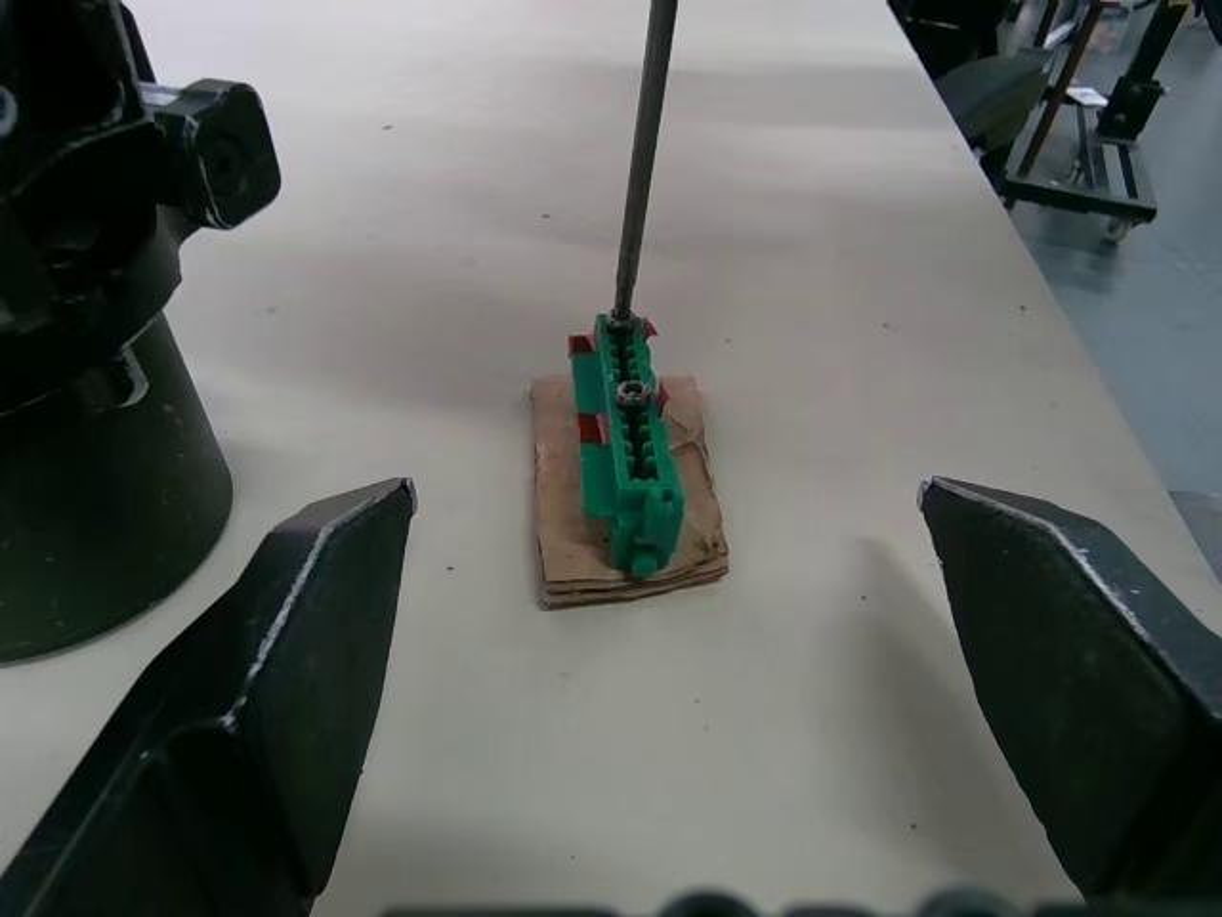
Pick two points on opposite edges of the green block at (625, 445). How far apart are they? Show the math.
Real span ~ 1.3 cm
Edges: (581, 454), (667, 437)
Span in the image = sqrt((667 - 581)**2 + (454 - 437)**2) = 88 px
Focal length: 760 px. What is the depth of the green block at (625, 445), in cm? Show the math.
Distance from the camera = focal length * real span / span in the image = 760 * 1.3 / 88 = 11.2 cm
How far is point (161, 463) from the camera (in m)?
0.097
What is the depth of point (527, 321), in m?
0.158
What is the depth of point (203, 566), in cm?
11.0
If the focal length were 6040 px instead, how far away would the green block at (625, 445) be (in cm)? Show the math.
Distance from the camera = focal length * real span / span in the image = 6040 * 1.3 / 88 = 89.2 cm
